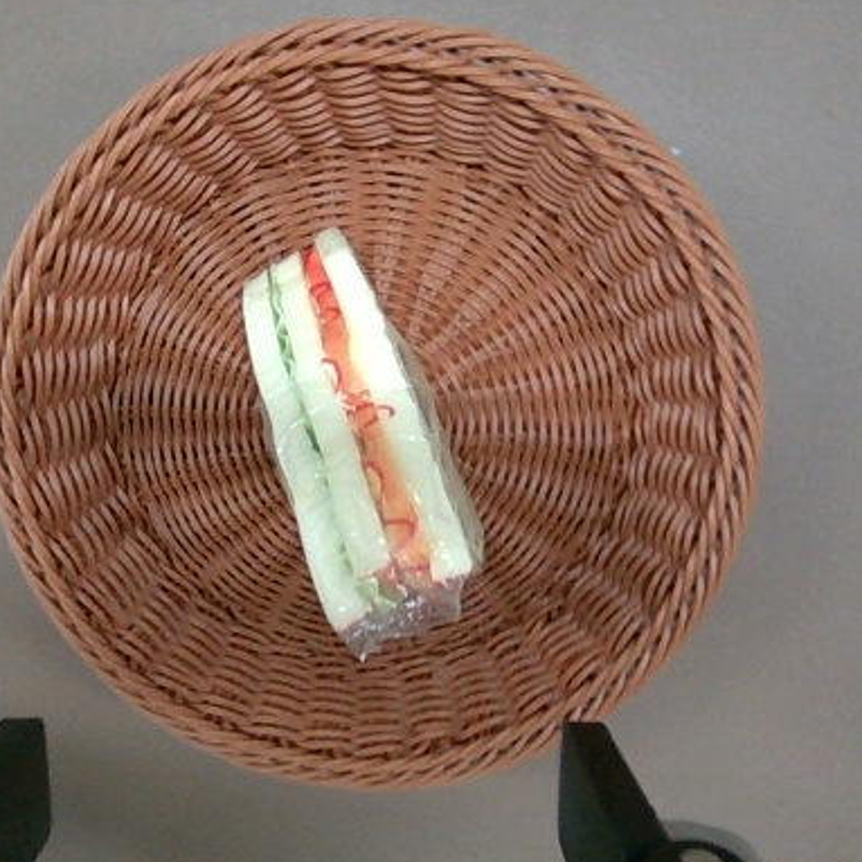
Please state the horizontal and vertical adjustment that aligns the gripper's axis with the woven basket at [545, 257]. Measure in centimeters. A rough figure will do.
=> right by 8 and up by 10
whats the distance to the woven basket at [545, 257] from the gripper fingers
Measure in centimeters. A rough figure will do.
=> 24
